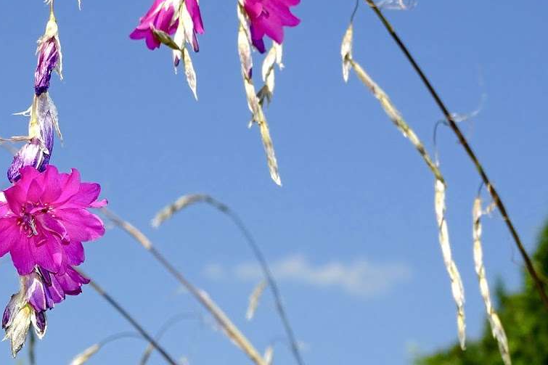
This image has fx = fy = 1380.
[request] From the camera, how far is the flower bell shape at (39,218), in cm? Roughly is fine. Answer in JSON.
[reply] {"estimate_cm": 41}
